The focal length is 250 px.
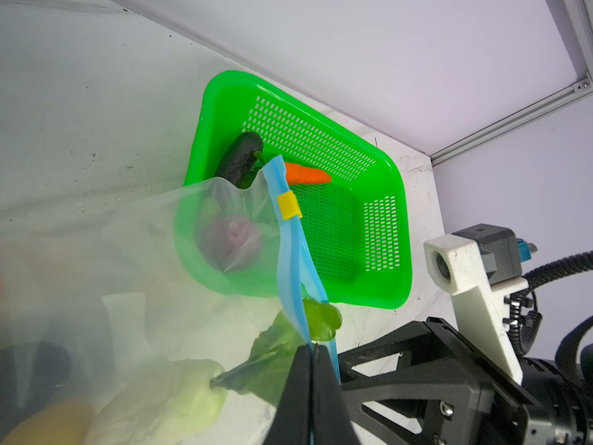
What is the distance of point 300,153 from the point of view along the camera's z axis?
17.59 inches

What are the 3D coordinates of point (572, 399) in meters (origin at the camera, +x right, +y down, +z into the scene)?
(0.180, 0.107, 0.152)

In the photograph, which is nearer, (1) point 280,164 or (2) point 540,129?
(1) point 280,164

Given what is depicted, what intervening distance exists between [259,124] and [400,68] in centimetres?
32.4

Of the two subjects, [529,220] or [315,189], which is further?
[529,220]

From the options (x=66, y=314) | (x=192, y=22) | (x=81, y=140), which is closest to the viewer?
(x=66, y=314)

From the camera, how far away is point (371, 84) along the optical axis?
530mm

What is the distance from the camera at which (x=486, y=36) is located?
431 mm

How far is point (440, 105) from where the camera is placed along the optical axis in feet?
1.95

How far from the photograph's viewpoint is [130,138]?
1.088 ft

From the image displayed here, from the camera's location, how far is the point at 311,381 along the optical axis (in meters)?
0.08

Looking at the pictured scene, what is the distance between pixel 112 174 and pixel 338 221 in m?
0.35

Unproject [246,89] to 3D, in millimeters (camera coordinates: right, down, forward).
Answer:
(-66, -168, 341)

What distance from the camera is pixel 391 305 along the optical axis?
0.39 m

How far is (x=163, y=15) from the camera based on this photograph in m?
0.40

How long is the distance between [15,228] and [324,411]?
342mm

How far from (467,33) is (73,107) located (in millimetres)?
610
